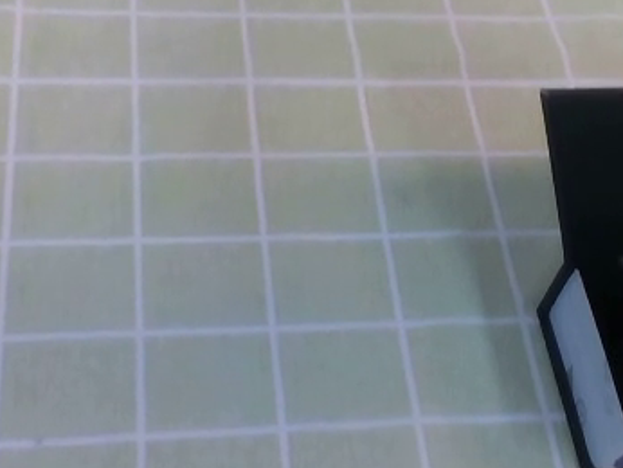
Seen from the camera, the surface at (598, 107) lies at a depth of 0.39 meters.
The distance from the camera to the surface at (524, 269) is 0.42 meters.
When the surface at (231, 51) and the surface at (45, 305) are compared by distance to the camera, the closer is the surface at (45, 305).
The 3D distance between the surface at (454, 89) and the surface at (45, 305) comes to 0.20 meters.
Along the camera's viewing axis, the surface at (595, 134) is 0.39 meters out.
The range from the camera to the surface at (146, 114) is 0.45 meters.
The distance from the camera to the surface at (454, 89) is 0.47 meters.
